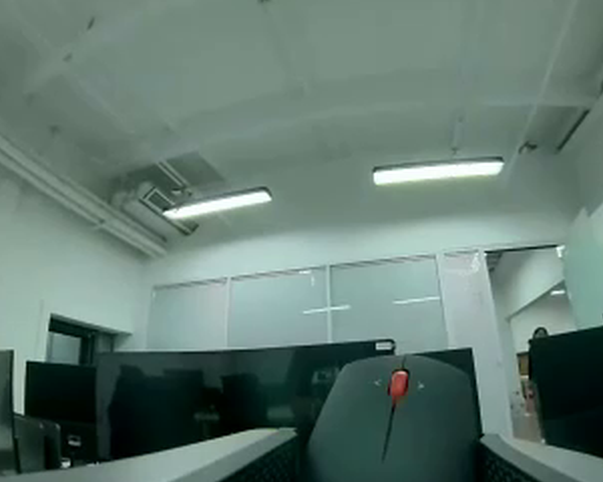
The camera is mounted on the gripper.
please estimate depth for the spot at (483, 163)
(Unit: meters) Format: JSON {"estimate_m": 2.26}
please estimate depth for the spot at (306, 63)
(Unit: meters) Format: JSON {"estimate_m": 2.51}
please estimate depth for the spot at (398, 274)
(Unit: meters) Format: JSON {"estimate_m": 2.94}
